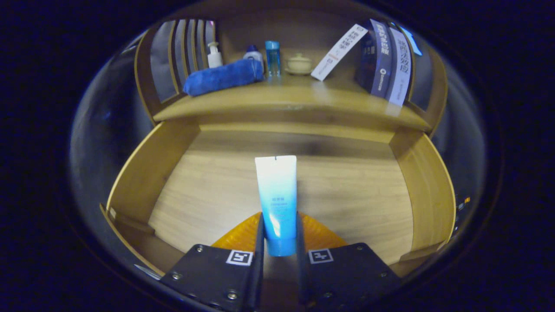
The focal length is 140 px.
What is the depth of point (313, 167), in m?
0.244
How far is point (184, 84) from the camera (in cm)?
19.9
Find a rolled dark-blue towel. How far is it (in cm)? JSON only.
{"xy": [223, 76], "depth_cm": 21.2}
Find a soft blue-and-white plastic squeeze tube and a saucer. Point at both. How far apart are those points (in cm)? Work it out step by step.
Soft blue-and-white plastic squeeze tube: pixel (276, 197), depth: about 12.1 cm
Saucer: pixel (299, 73), depth: about 31.7 cm
Gap across the image: about 32.2 cm
Depth gap = 31.7 - 12.1 = 19.6 cm
Straight-line distance = sqrt(gap across the image^2 + depth gap^2) = sqrt(32.2^2 + 19.6^2) = 37.7 cm
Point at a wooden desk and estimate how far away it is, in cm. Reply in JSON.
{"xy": [295, 102], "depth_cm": 16.3}
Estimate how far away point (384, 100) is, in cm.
20.1
